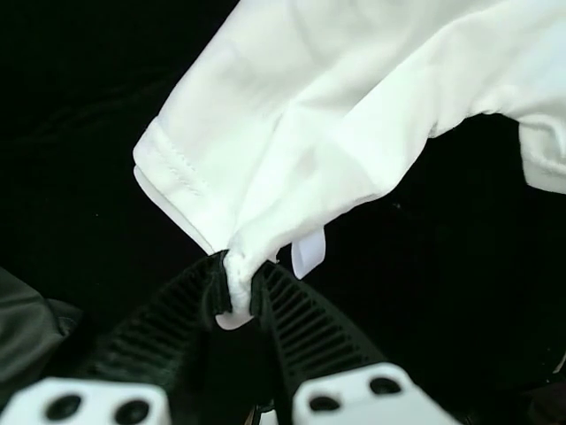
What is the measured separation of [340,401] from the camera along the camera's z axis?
0.244 feet

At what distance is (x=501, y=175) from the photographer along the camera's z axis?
0.206 m

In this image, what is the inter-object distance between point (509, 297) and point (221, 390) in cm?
17.4

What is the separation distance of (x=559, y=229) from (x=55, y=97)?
26.6 cm

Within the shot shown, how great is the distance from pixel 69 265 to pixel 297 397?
0.618ft

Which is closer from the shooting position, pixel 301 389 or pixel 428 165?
pixel 301 389

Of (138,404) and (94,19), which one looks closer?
(138,404)

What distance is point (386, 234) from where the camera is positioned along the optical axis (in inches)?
8.47

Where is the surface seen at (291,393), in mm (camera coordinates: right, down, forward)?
(4, 36, 79)

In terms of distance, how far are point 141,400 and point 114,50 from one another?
17.2 cm

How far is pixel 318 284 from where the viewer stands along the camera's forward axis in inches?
8.77

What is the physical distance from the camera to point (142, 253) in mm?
221

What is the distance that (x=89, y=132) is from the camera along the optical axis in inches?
8.04

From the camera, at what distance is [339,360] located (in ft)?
0.282

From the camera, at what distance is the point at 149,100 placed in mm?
198

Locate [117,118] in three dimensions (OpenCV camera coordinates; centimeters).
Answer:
(-7.8, -4.4, 20.2)

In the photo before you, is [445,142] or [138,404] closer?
[138,404]

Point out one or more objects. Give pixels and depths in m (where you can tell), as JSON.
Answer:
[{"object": "white shirt", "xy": [354, 116]}, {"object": "small white tag", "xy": [309, 252]}, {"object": "black table cover", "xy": [89, 106], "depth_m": 0.201}]
